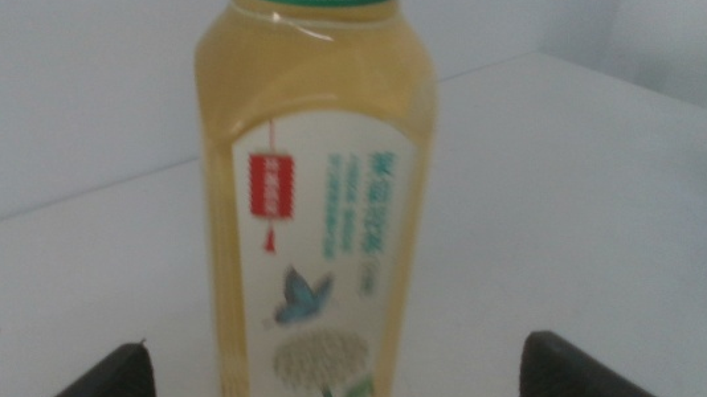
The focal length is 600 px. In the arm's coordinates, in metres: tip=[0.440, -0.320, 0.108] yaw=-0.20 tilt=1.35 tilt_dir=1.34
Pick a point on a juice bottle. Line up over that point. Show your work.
Juice bottle: at (317, 242)
Spot straight below the gripper: below the picture
Offset right in the picture ≈ -0.004 m
Offset up in the picture ≈ 0.041 m
Picture right, in the arm's axes = (cos(yaw), sin(yaw)) = (cos(-0.20), sin(-0.20)) = (0.980, -0.199)
Picture up, in the arm's axes = (-sin(yaw), cos(yaw)) = (0.199, 0.980)
Move = offset right × picture right + offset up × picture up = -0.004 × (0.980, -0.199) + 0.041 × (0.199, 0.980) = (0.004, 0.041) m
Goal = tip + move = (0.440, -0.320) + (0.004, 0.041) = (0.444, -0.279) m
Distance to move = √(0.004² + 0.041²) = 0.041 m
Lined up to begin with (within 0.02 m)? 0.041 ≥ 0.02, so no
